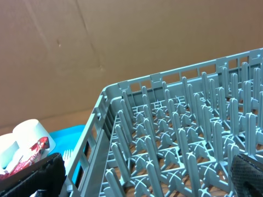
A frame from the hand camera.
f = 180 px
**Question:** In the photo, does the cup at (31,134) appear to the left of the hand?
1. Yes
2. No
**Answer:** 1

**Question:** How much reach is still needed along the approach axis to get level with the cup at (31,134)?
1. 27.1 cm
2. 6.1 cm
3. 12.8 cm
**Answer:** 1

